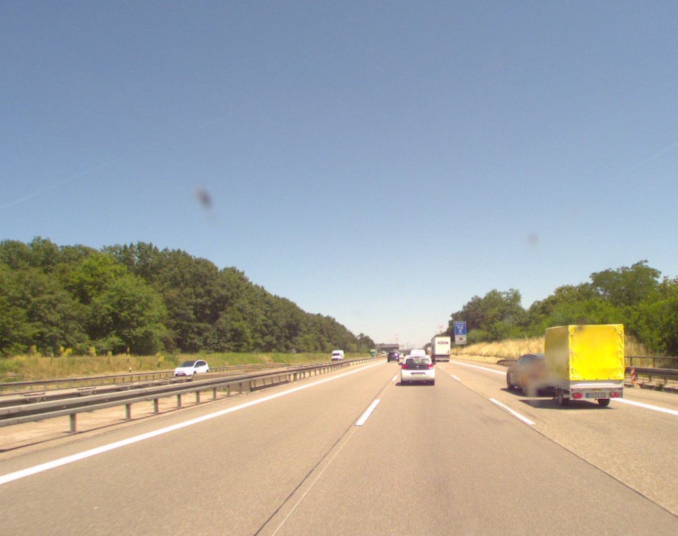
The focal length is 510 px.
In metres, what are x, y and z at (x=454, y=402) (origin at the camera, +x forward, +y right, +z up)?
(14.71, 3.56, -4.02)

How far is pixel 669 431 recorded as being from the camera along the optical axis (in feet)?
27.5

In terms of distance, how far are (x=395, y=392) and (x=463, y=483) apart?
1398 cm

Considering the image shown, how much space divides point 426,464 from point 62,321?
73.1m

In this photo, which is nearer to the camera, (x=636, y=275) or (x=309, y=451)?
(x=309, y=451)

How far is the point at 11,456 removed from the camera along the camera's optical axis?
27.8 ft

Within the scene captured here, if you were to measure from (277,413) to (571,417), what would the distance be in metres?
7.37

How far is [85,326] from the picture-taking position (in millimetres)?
72296

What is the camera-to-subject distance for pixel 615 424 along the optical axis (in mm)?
9584

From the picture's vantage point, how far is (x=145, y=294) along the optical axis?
75415mm

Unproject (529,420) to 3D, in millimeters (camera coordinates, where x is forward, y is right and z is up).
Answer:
(10562, 4285, -3338)

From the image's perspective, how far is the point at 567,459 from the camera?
6541mm

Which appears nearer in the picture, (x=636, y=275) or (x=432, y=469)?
(x=432, y=469)

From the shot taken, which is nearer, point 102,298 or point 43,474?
point 43,474

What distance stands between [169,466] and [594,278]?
216 ft

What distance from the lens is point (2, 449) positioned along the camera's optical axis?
918 cm

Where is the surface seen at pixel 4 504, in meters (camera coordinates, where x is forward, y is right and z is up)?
(5.55, -3.45, -2.47)

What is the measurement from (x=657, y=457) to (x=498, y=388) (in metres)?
14.5

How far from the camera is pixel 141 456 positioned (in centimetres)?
797

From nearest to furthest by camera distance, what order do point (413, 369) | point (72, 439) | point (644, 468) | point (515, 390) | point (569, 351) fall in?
point (644, 468) < point (72, 439) < point (569, 351) < point (515, 390) < point (413, 369)

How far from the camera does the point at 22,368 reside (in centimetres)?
4217

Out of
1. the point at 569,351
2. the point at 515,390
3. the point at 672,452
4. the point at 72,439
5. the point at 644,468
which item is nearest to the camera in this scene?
the point at 644,468

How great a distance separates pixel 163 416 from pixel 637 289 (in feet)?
176
